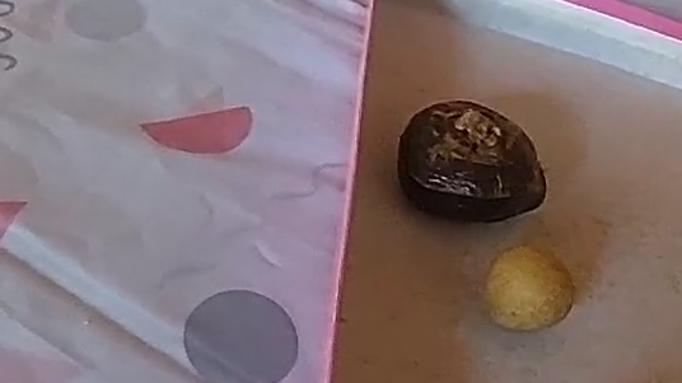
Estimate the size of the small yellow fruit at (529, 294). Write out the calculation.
Actual span ≈ 2.3 cm
Edges: (529, 246), (529, 330)
Span in the image = 330 - 246 = 84 px
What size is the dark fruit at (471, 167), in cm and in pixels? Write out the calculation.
Actual span ≈ 3.8 cm
Edges: (471, 102), (471, 222)
Span in the image = 222 - 102 = 120 px
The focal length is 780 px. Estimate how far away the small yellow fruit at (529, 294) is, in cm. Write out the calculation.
Distance from the camera = focal length * actual span / span in the image = 780 * 2.3 / 84 = 21.4 cm
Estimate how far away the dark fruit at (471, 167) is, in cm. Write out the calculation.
Distance from the camera = focal length * actual span / span in the image = 780 * 3.8 / 120 = 24.7 cm
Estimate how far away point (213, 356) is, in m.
0.202
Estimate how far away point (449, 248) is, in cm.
23.6
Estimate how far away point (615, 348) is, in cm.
22.1
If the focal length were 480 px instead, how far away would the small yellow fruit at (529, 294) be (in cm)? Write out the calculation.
Distance from the camera = focal length * actual span / span in the image = 480 * 2.3 / 84 = 13.1 cm
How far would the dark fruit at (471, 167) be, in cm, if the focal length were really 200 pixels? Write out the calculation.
Distance from the camera = focal length * actual span / span in the image = 200 * 3.8 / 120 = 6.3 cm
